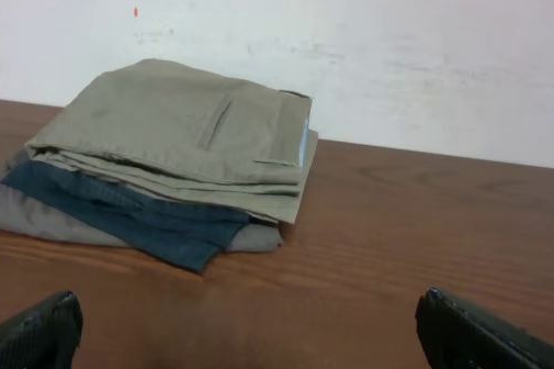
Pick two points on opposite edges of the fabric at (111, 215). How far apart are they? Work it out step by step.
Real size ≈ 20.6 cm
Endpoints: (24, 194), (228, 244)
Size in the image = √((228 − 24)² + (244 − 194)²) = 210 px
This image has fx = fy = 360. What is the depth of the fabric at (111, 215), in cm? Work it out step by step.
Distance = focal length × real size / size in the image = 360 × 20.6 / 210 = 35.3 cm
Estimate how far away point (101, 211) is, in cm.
34.2
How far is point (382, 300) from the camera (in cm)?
32.4
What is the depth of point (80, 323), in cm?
9.7
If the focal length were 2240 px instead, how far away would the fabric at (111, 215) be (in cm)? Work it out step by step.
Distance = focal length × real size / size in the image = 2240 × 20.6 / 210 = 219.7 cm
